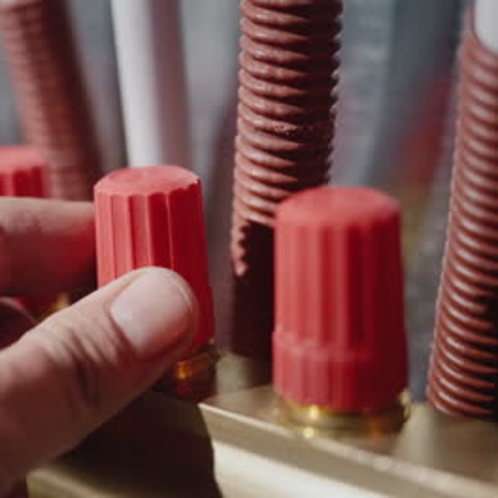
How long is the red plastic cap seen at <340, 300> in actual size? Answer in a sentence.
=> It's 0.042 m long.
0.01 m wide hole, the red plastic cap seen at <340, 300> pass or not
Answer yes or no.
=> no
